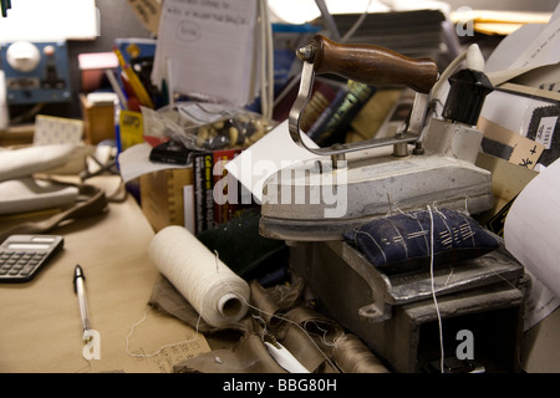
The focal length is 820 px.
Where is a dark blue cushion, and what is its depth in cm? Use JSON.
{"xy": [416, 240], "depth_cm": 72.0}
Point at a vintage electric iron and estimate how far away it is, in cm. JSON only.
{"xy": [380, 159], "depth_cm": 83.7}
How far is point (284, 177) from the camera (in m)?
0.799
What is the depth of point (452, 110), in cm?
84.6
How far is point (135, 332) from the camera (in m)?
0.852
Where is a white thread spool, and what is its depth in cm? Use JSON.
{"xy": [199, 276], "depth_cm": 85.1}
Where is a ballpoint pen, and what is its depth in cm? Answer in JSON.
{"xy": [81, 297], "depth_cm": 90.6}
